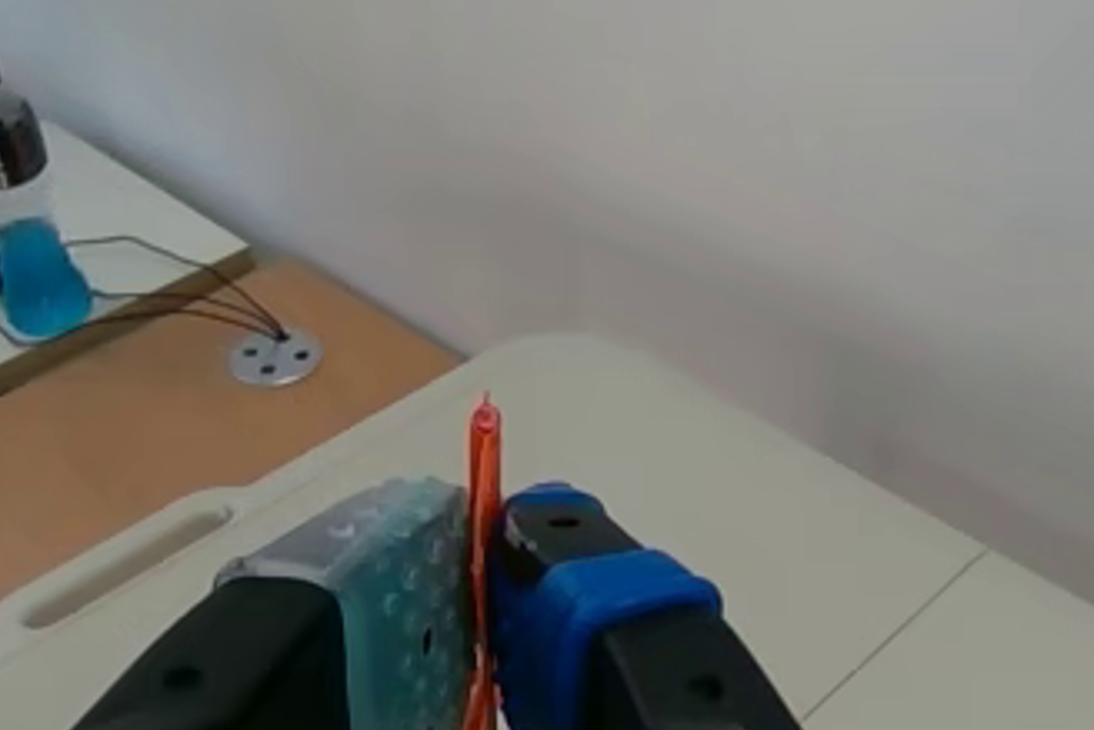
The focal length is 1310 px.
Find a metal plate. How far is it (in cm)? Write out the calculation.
Pixel: (261, 361)
Opposite edges: (231, 356), (318, 356)
Size in pixels = 318 - 231 = 87 px
True size ~ 7.1 cm
Depth = focal length * true size / size in pixels = 1310 * 7.1 / 87 = 106.9 cm
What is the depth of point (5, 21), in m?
1.33
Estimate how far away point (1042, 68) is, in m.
0.60
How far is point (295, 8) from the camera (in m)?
0.98
